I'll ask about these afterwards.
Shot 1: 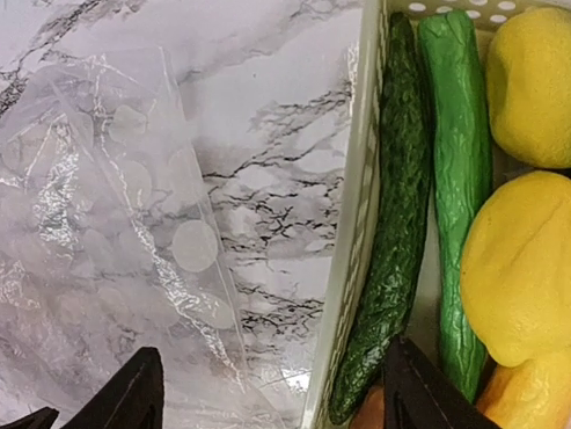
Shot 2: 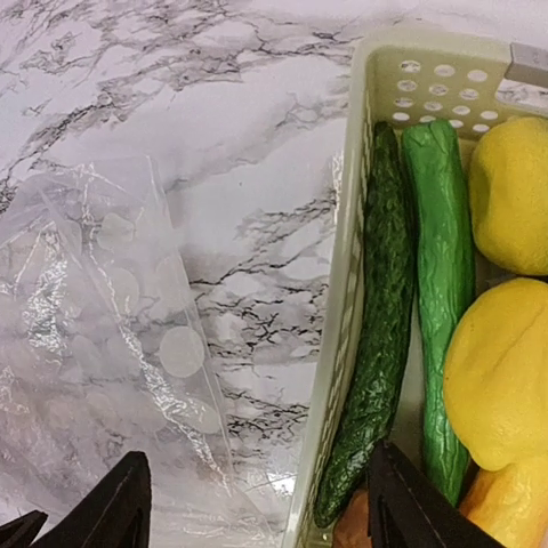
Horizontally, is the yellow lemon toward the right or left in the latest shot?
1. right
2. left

1.

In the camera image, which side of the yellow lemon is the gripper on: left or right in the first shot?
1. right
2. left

2.

